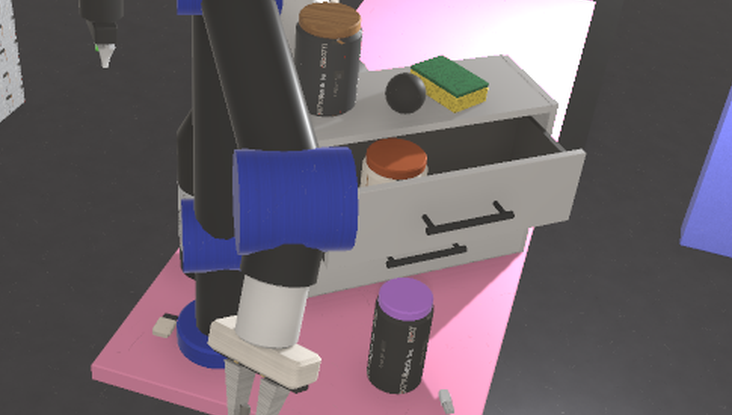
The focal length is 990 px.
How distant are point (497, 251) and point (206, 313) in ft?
1.61

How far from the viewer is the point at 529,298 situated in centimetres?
255.8

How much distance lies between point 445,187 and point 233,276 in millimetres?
299

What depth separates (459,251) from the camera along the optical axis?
147.3cm

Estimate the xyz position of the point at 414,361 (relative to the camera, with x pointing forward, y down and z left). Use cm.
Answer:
(129.5, 20.1, -6.3)

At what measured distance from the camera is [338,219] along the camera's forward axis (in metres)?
0.86

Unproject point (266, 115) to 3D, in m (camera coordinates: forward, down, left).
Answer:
(0.888, -0.082, 0.089)

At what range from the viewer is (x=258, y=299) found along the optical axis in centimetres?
88.7

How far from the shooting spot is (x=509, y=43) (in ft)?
7.23

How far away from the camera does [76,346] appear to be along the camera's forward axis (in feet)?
7.48

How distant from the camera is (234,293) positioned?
1.30m

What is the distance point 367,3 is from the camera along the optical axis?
2296 mm

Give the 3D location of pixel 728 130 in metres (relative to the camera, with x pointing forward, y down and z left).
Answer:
(2.563, -0.199, -0.937)

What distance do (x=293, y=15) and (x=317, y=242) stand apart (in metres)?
0.76

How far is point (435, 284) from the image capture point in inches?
59.92
